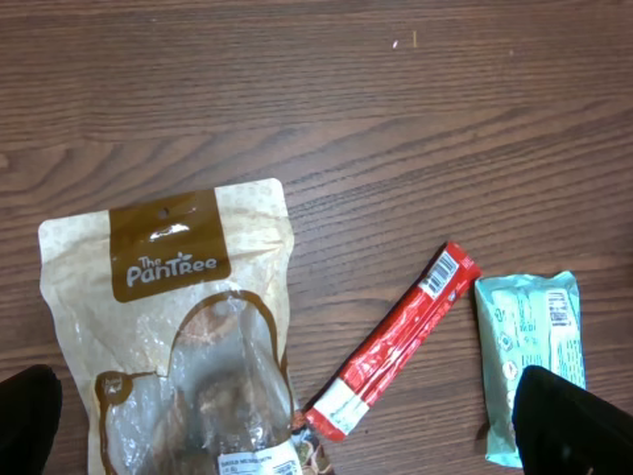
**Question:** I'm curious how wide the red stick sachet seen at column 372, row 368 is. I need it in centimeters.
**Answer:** Probably around 2.9 centimeters.

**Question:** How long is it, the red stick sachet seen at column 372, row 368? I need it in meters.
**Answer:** Best guess, 0.158 meters.

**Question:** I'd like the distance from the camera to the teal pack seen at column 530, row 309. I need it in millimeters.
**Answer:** 296 millimeters.

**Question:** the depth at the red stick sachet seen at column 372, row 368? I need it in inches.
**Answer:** Depth: 11.3 inches.

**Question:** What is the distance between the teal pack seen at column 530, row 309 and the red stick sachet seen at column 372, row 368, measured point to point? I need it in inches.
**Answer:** Somewhere around 4.7 inches.

